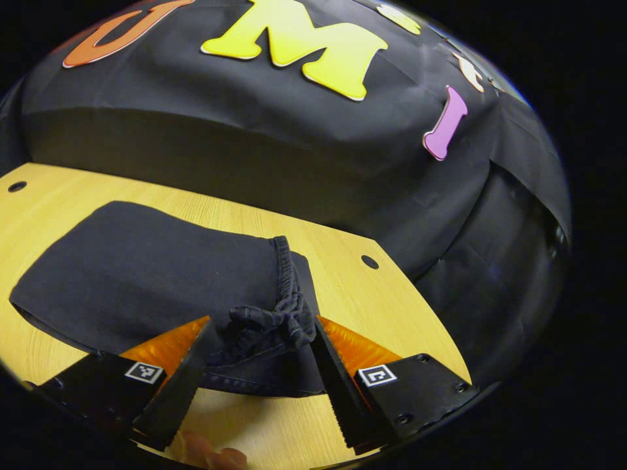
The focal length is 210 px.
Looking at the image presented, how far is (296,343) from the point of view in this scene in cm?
11.4

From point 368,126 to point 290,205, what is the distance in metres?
0.261

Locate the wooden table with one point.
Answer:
[369,307]

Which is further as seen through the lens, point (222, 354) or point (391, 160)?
point (391, 160)

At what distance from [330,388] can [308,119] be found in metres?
0.409

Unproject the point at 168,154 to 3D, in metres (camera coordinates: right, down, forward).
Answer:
(-0.257, -0.175, 0.290)

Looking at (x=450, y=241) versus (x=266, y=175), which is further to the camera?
(x=450, y=241)

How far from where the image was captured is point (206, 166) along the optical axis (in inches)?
13.35

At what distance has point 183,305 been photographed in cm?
14.5

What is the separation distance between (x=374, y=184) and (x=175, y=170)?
0.437m

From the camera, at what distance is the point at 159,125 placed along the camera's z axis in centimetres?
23.7

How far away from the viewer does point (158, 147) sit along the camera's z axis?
0.270 meters

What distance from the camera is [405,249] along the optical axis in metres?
0.674

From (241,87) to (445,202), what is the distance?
669 mm

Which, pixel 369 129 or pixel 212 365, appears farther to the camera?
pixel 369 129

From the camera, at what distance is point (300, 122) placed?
0.326 m

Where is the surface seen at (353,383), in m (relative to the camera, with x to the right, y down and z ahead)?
(0.022, 0.074, 0.070)

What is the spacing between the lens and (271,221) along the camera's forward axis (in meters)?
0.423

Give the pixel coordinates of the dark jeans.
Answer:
[141, 281]
